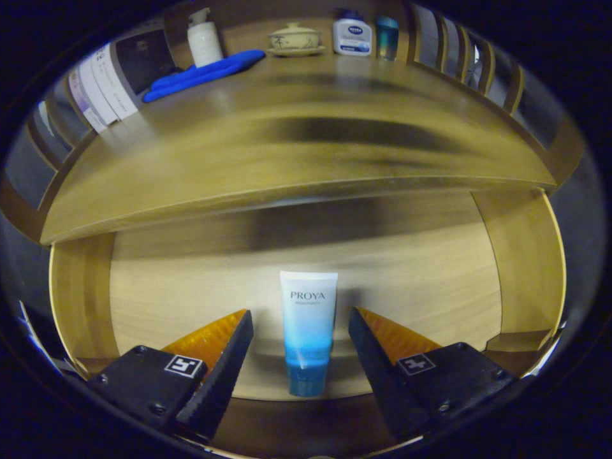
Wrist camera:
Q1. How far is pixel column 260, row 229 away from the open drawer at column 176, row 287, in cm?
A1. 9.5 centimeters.

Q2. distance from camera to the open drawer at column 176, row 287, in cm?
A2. 14.5 centimeters.

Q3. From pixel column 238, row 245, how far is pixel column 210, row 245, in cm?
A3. 2.6 centimeters.

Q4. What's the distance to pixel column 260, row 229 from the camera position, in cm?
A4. 16.2 centimeters.

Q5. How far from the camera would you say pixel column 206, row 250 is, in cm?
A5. 15.7 centimeters.

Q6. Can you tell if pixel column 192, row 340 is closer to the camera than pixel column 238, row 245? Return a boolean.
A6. True

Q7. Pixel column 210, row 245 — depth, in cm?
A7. 15.9 centimeters.

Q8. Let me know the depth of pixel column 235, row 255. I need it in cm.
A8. 15.5 centimeters.

